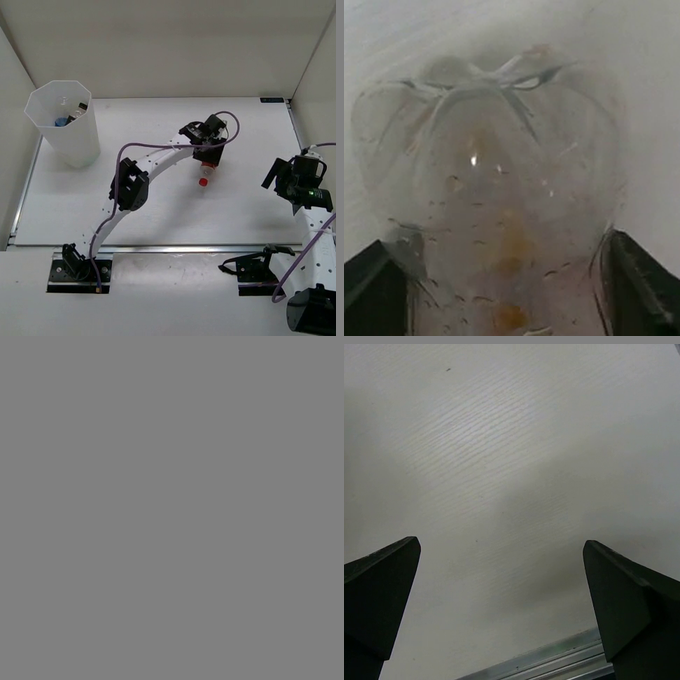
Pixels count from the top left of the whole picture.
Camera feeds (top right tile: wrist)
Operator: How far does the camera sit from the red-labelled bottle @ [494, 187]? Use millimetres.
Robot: About 123 mm.
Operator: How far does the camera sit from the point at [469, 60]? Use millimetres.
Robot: About 174 mm.
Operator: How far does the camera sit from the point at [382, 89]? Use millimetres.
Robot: About 170 mm.
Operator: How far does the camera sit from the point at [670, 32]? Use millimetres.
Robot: About 181 mm.
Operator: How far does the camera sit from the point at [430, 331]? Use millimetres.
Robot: About 129 mm.
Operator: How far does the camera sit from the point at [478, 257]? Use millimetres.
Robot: About 127 mm.
